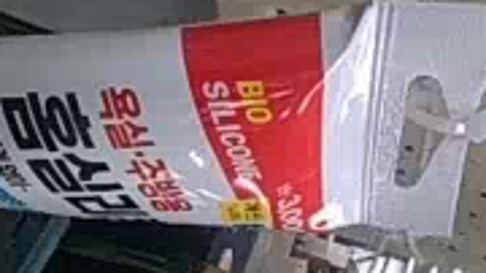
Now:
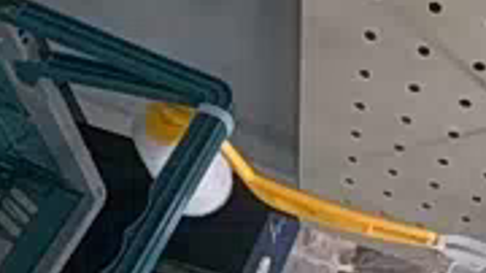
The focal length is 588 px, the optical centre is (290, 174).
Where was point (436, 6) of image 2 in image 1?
out of view
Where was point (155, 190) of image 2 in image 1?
moved
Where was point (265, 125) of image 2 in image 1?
hidden
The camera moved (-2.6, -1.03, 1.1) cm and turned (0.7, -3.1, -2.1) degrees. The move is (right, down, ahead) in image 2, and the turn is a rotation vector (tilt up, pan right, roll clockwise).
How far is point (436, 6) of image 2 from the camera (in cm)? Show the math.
Same point in image 1: out of view, so can't triangulate
Depth ≈ 28.0 cm
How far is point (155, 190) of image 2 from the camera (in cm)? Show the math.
Same point in image 1: it moved, so can't triangulate
Depth ≈ 22.1 cm
